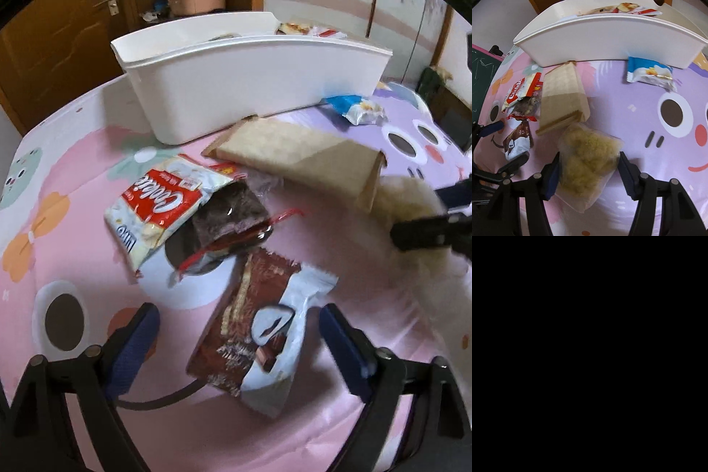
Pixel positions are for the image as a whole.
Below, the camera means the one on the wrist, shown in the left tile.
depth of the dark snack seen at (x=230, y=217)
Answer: About 117 mm.
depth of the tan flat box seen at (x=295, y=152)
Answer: About 140 mm.
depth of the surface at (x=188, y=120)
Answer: About 157 mm.
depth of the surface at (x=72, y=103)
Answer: About 273 mm.
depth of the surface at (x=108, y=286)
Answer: About 125 mm.
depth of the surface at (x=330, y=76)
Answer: About 173 mm.
